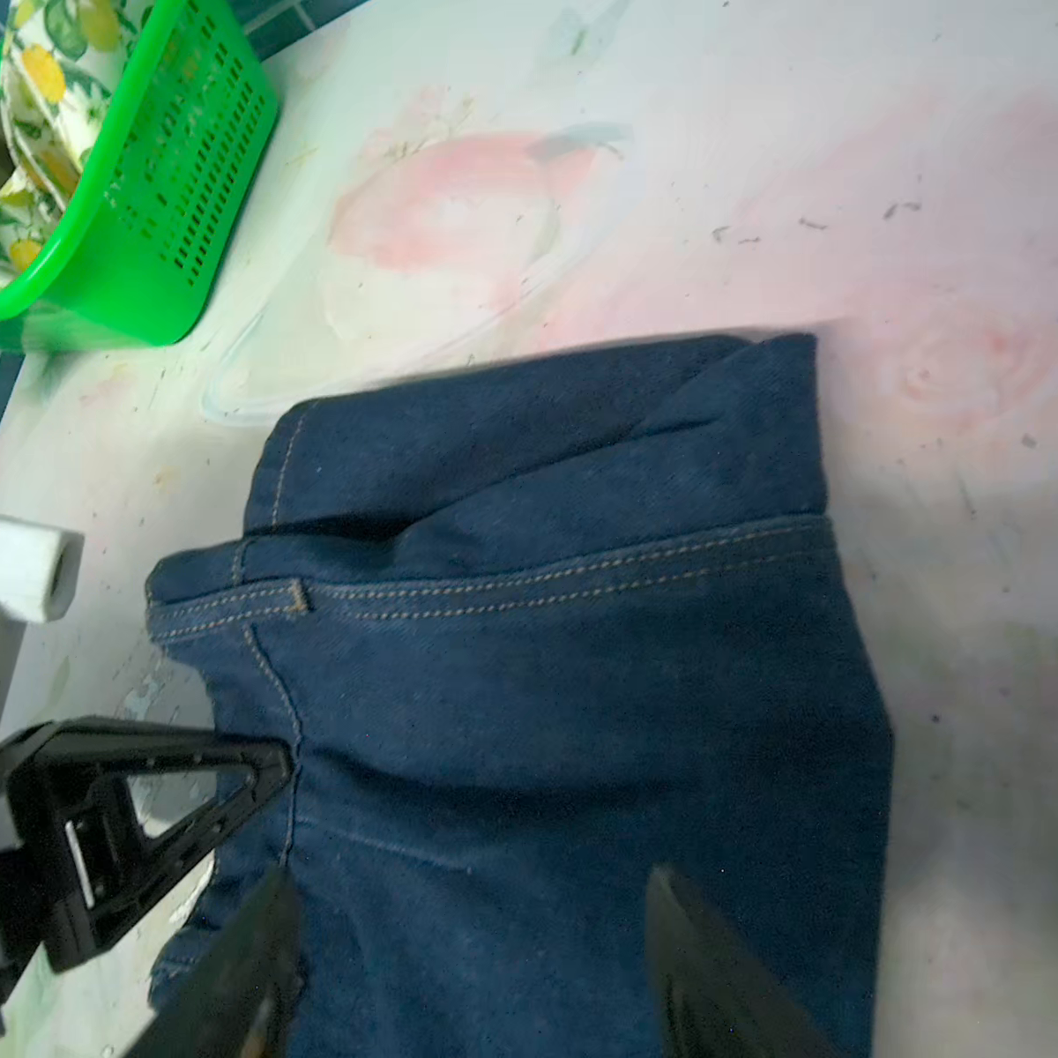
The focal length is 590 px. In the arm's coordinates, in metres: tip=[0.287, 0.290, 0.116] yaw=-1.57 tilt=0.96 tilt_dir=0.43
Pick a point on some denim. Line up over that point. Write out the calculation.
Denim: at (522, 607)
Going straight down, the gripper lands at: (617, 850)
Gap right in the image ≈ -0.017 m
Gap up in the image ≈ 0.062 m
Image right, in the arm's axes = (cos(yaw), sin(yaw)) = (cos(-1.57), sin(-1.57)) = (0.001, -1.000)
Image up, in the arm's axes = (-sin(yaw), cos(yaw)) = (1.000, 0.001)
Move = gap right × image right + gap up × image up = -0.017 × (0.001, -1.000) + 0.062 × (1.000, 0.001) = (0.062, 0.017) m
Goal = tip + move = (0.287, 0.290) + (0.062, 0.017) = (0.349, 0.307) m
Length of the move = √(0.062² + 0.017²) = 0.064 m
Lined up already (within 0.02 m)? 0.064 ≥ 0.02, so no
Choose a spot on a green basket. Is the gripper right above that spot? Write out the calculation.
Green basket: at (116, 284)
Going straight down, the gripper lands at: (617, 850)
Gap right in the image ≈ -0.262 m
Gap up in the image ≈ 0.274 m
Image right, in the arm's axes = (cos(yaw), sin(yaw)) = (cos(-1.57), sin(-1.57)) = (0.001, -1.000)
Image up, in the arm's axes = (-sin(yaw), cos(yaw)) = (1.000, 0.001)
Move = gap right × image right + gap up × image up = -0.262 × (0.001, -1.000) + 0.274 × (1.000, 0.001) = (0.274, 0.262) m
Goal = tip + move = (0.287, 0.290) + (0.274, 0.262) = (0.561, 0.552) m
Length of the move = √(0.274² + 0.262²) = 0.379 m
Lined up (within 0.02 m)? 0.379 ≥ 0.02, so no
